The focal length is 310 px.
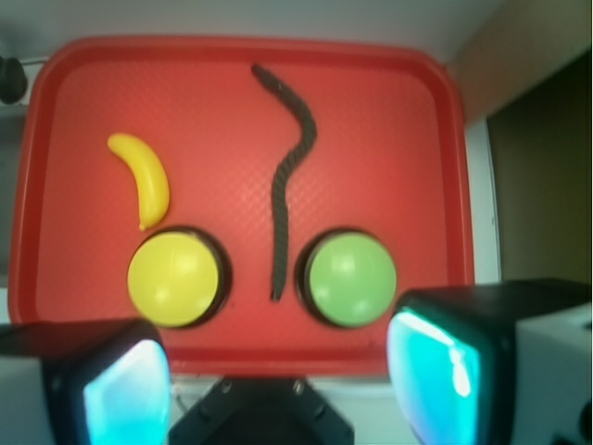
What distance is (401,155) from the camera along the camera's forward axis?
0.29m

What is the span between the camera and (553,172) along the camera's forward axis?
0.23 metres

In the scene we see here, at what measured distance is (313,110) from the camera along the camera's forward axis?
0.29 metres

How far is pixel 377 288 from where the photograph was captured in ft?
0.80

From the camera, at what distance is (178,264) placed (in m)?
0.23

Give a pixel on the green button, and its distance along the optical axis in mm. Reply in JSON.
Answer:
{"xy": [352, 279], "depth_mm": 240}

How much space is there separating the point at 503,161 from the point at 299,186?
20.2cm

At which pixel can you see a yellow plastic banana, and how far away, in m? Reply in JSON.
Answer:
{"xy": [147, 179], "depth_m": 0.254}

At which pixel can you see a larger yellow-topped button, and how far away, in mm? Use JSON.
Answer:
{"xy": [173, 279], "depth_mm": 232}

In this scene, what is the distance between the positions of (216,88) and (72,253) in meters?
0.20

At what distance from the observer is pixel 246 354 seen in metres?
0.26

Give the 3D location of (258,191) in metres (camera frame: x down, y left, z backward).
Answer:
(-0.032, 0.021, -0.277)

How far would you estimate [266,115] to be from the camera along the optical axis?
0.29 meters

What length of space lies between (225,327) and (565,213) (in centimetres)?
29.0

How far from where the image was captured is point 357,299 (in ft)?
0.79

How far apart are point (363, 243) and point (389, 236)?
0.05m

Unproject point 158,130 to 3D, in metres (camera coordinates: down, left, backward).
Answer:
(-0.089, 0.113, -0.278)
